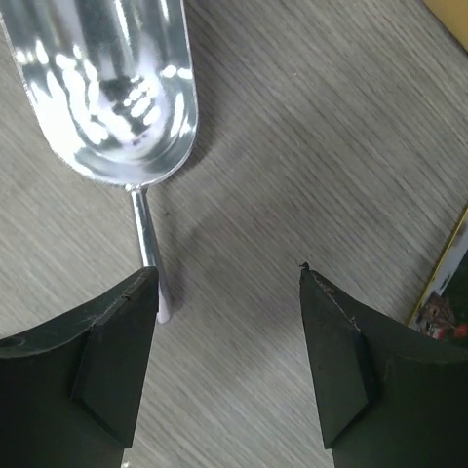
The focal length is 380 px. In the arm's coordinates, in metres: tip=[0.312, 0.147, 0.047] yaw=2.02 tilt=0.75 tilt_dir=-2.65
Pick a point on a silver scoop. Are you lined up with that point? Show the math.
Silver scoop: pixel (103, 65)
Where the gripper would land if it went straight down: (231, 263)
Offset right in the picture ≈ -0.039 m
Offset up in the picture ≈ 0.074 m
Picture right, in the arm's axes = (cos(yaw), sin(yaw)) = (cos(2.02), sin(2.02)) = (-0.434, 0.901)
Picture up, in the arm's axes = (-sin(yaw), cos(yaw)) = (-0.901, -0.434)
Move = offset right × picture right + offset up × picture up = -0.039 × (-0.434, 0.901) + 0.074 × (-0.901, -0.434) = (-0.050, -0.067) m
New position = tip + move = (0.312, 0.147) + (-0.050, -0.067) = (0.262, 0.080) m
Length of the move = √((-0.050)² + (-0.067)²) = 0.084 m
Lined up (within 0.02 m)? 0.084 ≥ 0.02, so no
